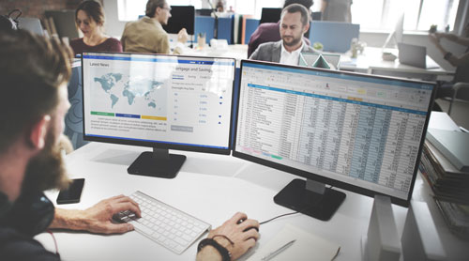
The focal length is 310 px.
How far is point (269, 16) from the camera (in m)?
3.938
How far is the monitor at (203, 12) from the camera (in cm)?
481.2
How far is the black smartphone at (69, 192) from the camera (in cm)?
95.4
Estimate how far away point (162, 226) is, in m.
0.863
